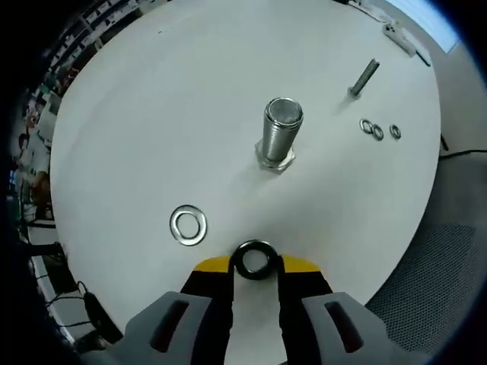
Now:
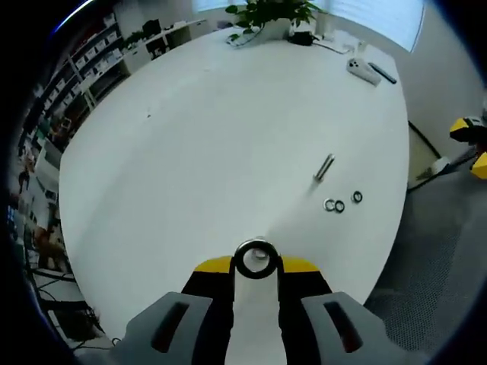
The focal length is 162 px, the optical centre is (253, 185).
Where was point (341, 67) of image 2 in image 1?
[377, 29]
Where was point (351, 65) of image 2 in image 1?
[388, 29]
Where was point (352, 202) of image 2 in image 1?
[390, 135]
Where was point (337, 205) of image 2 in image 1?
[375, 130]
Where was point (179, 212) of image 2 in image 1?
[171, 104]
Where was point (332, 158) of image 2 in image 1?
[376, 63]
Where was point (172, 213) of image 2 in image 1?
[161, 106]
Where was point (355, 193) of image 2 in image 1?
[393, 127]
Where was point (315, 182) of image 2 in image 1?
[350, 97]
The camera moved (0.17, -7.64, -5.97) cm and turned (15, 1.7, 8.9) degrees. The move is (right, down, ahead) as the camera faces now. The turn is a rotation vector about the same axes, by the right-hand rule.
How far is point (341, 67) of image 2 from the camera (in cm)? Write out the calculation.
Same point in image 1: (377, 29)
Lens distortion: too large to triangulate
Depth by eye ≈ 40.6 cm
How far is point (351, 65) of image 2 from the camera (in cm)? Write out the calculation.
Same point in image 1: (388, 29)
Lens distortion: too large to triangulate
Depth by eye ≈ 36.0 cm
